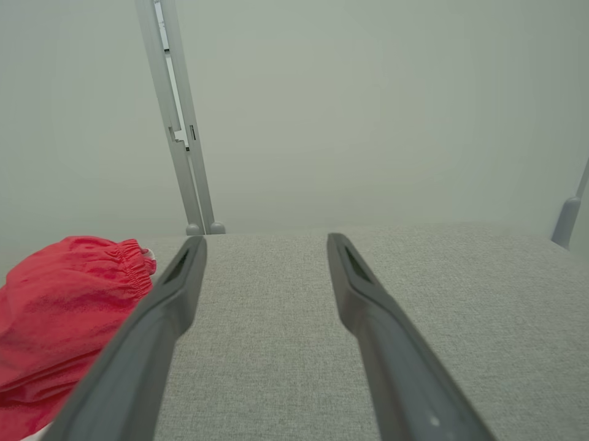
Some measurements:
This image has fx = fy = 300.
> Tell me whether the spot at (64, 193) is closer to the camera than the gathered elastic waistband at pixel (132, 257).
no
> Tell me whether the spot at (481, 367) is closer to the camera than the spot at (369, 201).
yes
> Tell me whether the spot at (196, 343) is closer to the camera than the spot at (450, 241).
yes
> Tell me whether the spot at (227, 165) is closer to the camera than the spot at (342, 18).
no
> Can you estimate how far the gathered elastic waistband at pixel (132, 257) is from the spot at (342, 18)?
approximately 0.637m
